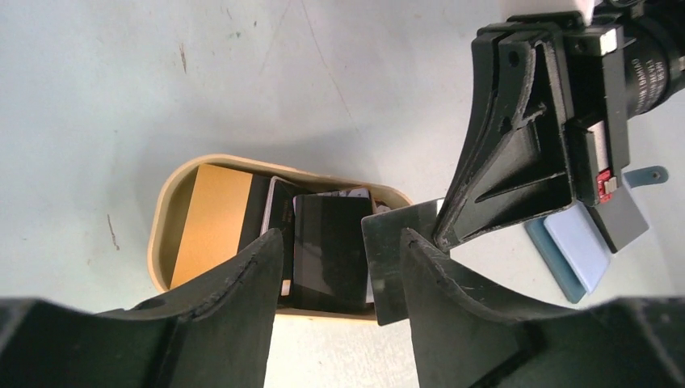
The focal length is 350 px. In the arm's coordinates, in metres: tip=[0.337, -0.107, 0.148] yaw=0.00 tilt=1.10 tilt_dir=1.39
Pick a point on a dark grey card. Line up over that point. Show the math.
Dark grey card: at (392, 259)
Spot straight below the gripper: (294, 245)
Error right in the image ≈ 0.052 m
Error up in the image ≈ -0.009 m
Image right, in the arm's axes = (cos(yaw), sin(yaw)) = (cos(0.00), sin(0.00)) = (1.000, 0.000)
Image up, in the arm's axes = (-sin(yaw), cos(yaw)) = (0.000, 1.000)
Move = error right × image right + error up × image up = 0.052 × (1.000, 0.000) + (-0.009) × (0.000, 1.000) = (0.052, -0.009) m
Goal = tip + move = (0.337, -0.107) + (0.052, -0.009) = (0.389, -0.116) m
Length of the move = √(0.052² + (-0.009)²) = 0.053 m
Lined up already (within 0.02 m)? 0.053 ≥ 0.02, so no
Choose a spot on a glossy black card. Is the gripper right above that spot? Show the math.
Glossy black card: at (331, 242)
Spot straight below the gripper: (294, 245)
Error right in the image ≈ 0.027 m
Error up in the image ≈ 0.002 m
Image right, in the arm's axes = (cos(yaw), sin(yaw)) = (cos(0.00), sin(0.00)) = (1.000, 0.000)
Image up, in the arm's axes = (-sin(yaw), cos(yaw)) = (0.000, 1.000)
Move = error right × image right + error up × image up = 0.027 × (1.000, 0.000) + 0.002 × (0.000, 1.000) = (0.027, 0.002) m
Goal = tip + move = (0.337, -0.107) + (0.027, 0.002) = (0.364, -0.105) m
Length of the move = √(0.027² + 0.002²) = 0.027 m
Lined up (within 0.02 m)? 0.027 ≥ 0.02, so no
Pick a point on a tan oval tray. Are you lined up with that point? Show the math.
Tan oval tray: at (161, 234)
Spot straight below the gripper: (294, 245)
Error right in the image ≈ -0.084 m
Error up in the image ≈ 0.006 m
Image right, in the arm's axes = (cos(yaw), sin(yaw)) = (cos(0.00), sin(0.00)) = (1.000, 0.000)
Image up, in the arm's axes = (-sin(yaw), cos(yaw)) = (0.000, 1.000)
Move = error right × image right + error up × image up = -0.084 × (1.000, 0.000) + 0.006 × (0.000, 1.000) = (-0.084, 0.006) m
Goal = tip + move = (0.337, -0.107) + (-0.084, 0.006) = (0.253, -0.101) m
Length of the move = √((-0.084)² + 0.006²) = 0.084 m
Lined up (within 0.02 m)? 0.084 ≥ 0.02, so no
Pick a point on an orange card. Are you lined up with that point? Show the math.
Orange card: at (214, 218)
Spot straight below the gripper: (294, 245)
Error right in the image ≈ -0.054 m
Error up in the image ≈ 0.017 m
Image right, in the arm's axes = (cos(yaw), sin(yaw)) = (cos(0.00), sin(0.00)) = (1.000, 0.000)
Image up, in the arm's axes = (-sin(yaw), cos(yaw)) = (0.000, 1.000)
Move = error right × image right + error up × image up = -0.054 × (1.000, 0.000) + 0.017 × (0.000, 1.000) = (-0.054, 0.017) m
Goal = tip + move = (0.337, -0.107) + (-0.054, 0.017) = (0.283, -0.090) m
Length of the move = √((-0.054)² + 0.017²) = 0.057 m
Lined up (within 0.02 m)? 0.057 ≥ 0.02, so no
